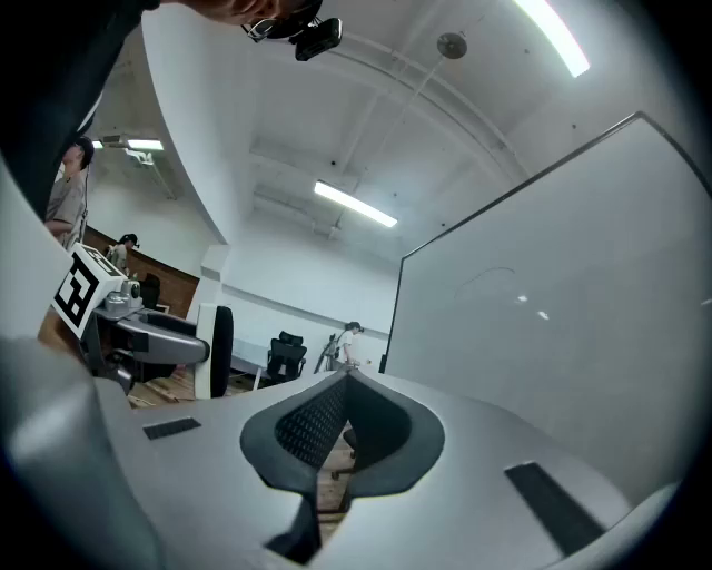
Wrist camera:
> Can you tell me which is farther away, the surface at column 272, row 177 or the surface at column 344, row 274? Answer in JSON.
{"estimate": "surface at column 344, row 274"}
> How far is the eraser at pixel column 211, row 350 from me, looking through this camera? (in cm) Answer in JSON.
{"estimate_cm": 14}
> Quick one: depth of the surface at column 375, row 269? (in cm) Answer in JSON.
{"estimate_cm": 376}
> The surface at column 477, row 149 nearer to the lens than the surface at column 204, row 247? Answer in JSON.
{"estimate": true}
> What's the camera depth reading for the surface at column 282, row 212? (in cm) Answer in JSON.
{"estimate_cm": 306}
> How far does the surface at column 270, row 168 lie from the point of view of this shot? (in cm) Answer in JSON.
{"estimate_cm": 235}
